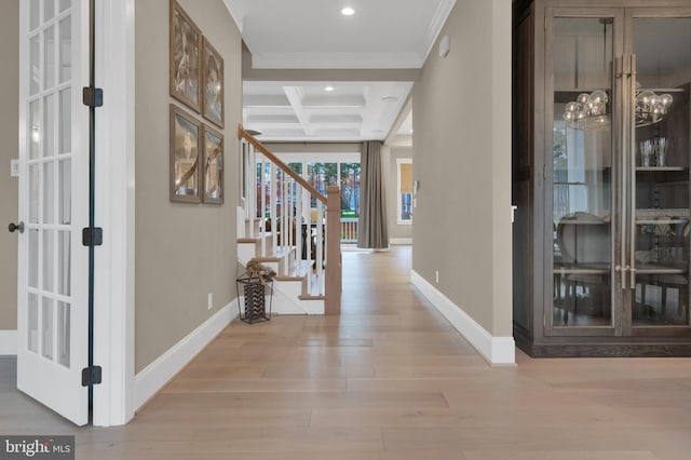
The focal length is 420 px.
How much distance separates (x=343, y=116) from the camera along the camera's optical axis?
8812 mm

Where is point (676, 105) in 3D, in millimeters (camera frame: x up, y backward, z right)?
(880, -2939, 2337)

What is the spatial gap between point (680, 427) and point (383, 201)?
8.94m

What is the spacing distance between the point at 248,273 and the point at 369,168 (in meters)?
7.24

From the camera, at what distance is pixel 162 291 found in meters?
2.41

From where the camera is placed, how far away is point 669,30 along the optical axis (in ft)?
9.50

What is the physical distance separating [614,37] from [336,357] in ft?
9.55

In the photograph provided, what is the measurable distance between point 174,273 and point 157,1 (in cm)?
157

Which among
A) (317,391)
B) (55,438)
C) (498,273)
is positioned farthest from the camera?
(498,273)

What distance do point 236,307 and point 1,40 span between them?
2706mm

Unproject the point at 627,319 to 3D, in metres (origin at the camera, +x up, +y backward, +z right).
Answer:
(-0.61, -2.87, 1.94)

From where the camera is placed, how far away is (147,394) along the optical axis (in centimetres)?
218

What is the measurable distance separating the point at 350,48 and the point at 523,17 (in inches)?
93.3

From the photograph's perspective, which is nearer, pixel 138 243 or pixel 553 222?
pixel 138 243

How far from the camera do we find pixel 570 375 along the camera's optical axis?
8.40 ft

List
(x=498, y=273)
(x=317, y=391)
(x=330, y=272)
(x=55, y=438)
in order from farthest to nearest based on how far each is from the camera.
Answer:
(x=330, y=272) → (x=498, y=273) → (x=317, y=391) → (x=55, y=438)

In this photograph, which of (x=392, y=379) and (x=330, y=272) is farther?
(x=330, y=272)

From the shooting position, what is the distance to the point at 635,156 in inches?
113

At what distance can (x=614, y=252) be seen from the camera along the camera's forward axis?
287 cm

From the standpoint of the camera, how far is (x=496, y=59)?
272 cm

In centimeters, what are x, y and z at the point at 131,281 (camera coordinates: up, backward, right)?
(-24, -198, -102)

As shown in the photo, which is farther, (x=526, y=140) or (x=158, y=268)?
(x=526, y=140)

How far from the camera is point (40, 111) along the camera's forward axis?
7.04 ft
